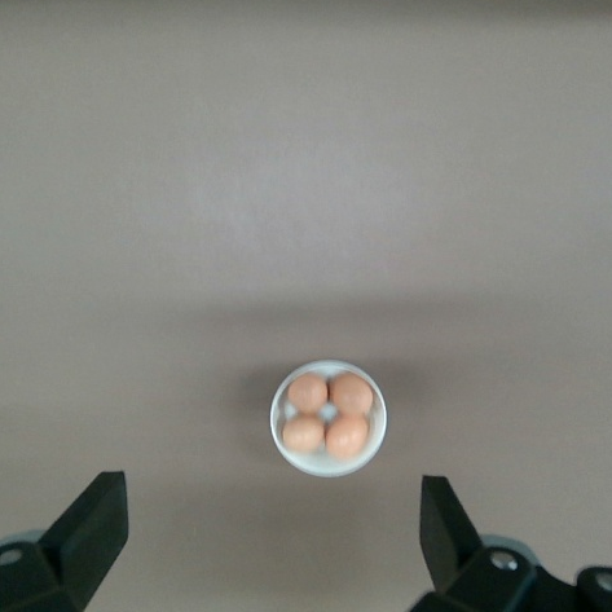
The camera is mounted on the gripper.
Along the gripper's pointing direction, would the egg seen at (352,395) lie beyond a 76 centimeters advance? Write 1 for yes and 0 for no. 0
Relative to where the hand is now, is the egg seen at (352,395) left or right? Right.
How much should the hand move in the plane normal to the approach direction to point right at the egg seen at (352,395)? 5.6 centimeters right / 7.4 centimeters down.
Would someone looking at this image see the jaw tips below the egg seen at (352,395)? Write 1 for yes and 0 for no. 1.
